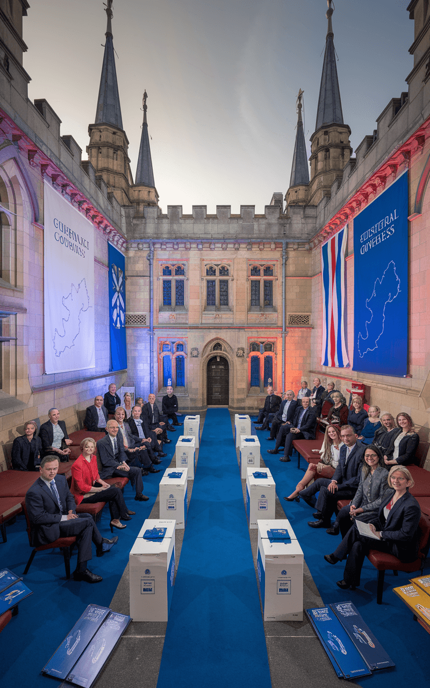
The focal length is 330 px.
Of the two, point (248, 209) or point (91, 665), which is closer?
point (91, 665)

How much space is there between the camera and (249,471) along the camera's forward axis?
18.8 ft

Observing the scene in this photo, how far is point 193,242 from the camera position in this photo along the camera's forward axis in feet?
45.3

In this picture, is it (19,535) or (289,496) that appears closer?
(19,535)

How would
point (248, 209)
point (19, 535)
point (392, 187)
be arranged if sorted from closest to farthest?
point (19, 535) < point (392, 187) < point (248, 209)

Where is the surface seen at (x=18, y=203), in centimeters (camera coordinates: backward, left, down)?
(-671, 405, -288)

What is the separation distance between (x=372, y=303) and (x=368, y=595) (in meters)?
6.35

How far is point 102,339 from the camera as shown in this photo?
11.2 m

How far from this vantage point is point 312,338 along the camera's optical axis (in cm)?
1383

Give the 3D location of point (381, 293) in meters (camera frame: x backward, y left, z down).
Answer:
(-7.78, -3.96, -1.21)

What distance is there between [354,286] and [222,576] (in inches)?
311

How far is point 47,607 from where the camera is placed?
341 cm

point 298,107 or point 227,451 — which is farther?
point 298,107

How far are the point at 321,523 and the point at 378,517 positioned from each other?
137 centimetres

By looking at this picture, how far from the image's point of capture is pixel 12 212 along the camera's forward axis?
6.53m

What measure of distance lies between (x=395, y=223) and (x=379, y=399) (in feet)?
13.3

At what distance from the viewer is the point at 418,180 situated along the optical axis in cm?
645

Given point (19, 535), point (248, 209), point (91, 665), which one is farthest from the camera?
point (248, 209)

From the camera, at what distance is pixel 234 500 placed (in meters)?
5.90

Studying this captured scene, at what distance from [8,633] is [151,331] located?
1129 cm

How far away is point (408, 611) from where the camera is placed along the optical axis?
3346 millimetres

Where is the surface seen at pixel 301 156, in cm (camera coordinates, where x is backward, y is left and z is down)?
(-1942, -516, -1114)

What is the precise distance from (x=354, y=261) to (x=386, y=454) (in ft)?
18.4
